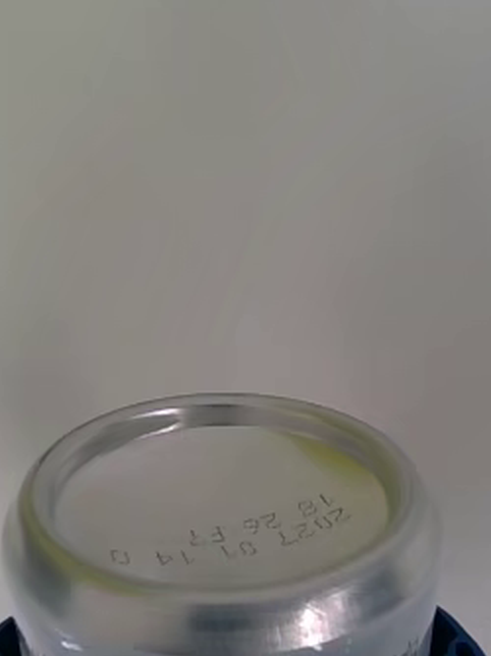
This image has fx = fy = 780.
**Question:** What's the depth to point [132, 69] in centimeters? Just the number.
**Answer:** 15.1

**Question:** What's the depth to point [101, 50] in centimeters? Just the number.
**Answer:** 15.2

**Question:** Tell me the distance from the viewpoint to point [484, 378]. Measure in centimeters. Just the number.
**Answer:** 14.8

**Question:** Under 9 centimeters from the camera, point [61, 321]?
**Answer:** No

**Question:** Estimate the camera's range to point [393, 401]. Measure in centimeters. Just the number.
**Answer:** 15.2

**Question:** what depth is point [438, 448] at
Measure in centimeters. Just the number.
**Answer:** 15.2

